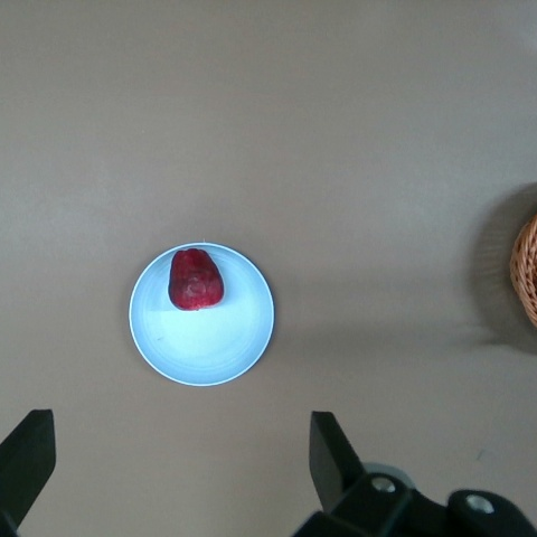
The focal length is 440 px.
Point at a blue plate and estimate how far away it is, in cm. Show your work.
Location: (204, 347)
Opposite edges: (130, 314), (273, 314)
Apparent span = 273 - 130 = 143 px
Real span ≈ 19.8 cm
Depth = focal length × real span / apparent span = 440 × 19.8 / 143 = 60.9 cm
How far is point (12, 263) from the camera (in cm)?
61.4
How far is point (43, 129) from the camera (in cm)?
60.0
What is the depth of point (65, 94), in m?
0.597
